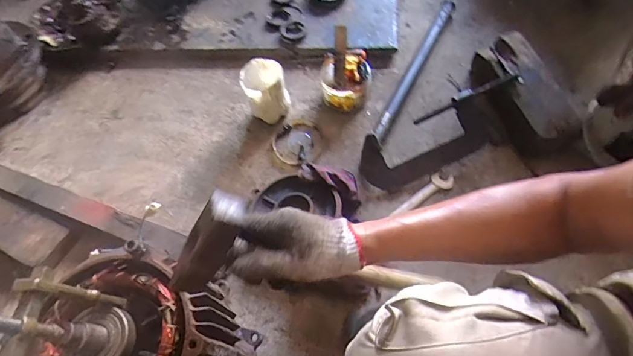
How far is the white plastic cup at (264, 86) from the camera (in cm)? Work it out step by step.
Edges: (266, 58), (266, 123)
Actual span parallel to the image plane ≈ 14.9 cm
Apparent span = 123 - 58 = 65 px
Focal length ≈ 380 px
Depth = focal length × actual span / apparent span = 380 × 14.9 / 65 = 87.1 cm
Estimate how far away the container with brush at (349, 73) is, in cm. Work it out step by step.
Edges: (346, 27), (323, 102)
Actual span parallel to the image plane ≈ 18.3 cm
Apparent span = √((346 - 323)² + (102 - 27)²) = 78 px
Depth = focal length × actual span / apparent span = 380 × 18.3 / 78 = 89.2 cm
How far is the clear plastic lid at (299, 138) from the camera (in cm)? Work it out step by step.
Edges: (271, 143), (323, 143)
Actual span parallel to the image plane ≈ 12.0 cm
Apparent span = 323 - 271 = 52 px
Depth = focal length × actual span / apparent span = 380 × 12.0 / 52 = 87.7 cm
